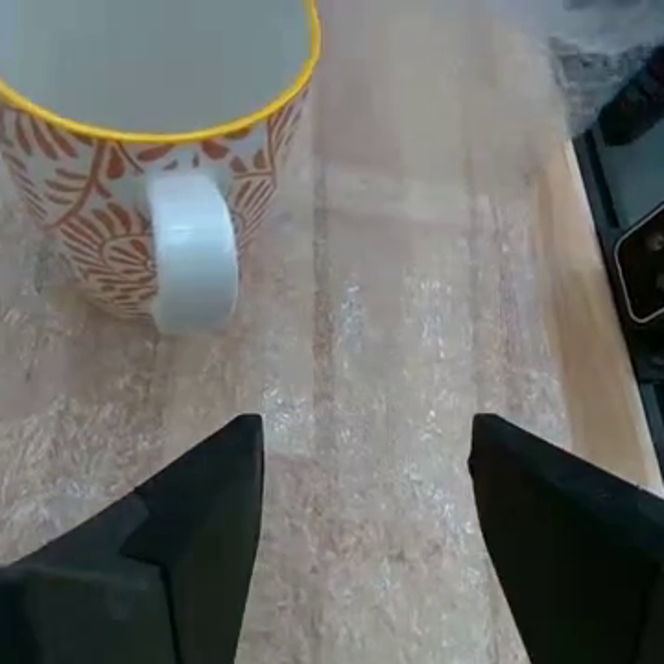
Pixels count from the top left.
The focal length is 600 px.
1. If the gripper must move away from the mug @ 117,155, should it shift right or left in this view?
right
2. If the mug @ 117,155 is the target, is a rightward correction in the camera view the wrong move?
yes
